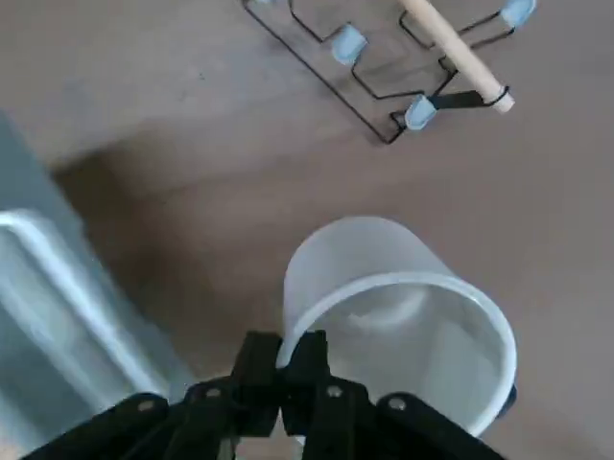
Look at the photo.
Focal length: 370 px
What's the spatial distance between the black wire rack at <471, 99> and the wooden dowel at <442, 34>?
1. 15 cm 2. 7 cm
2. 7 cm
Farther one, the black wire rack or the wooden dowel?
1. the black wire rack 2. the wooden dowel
1. the black wire rack
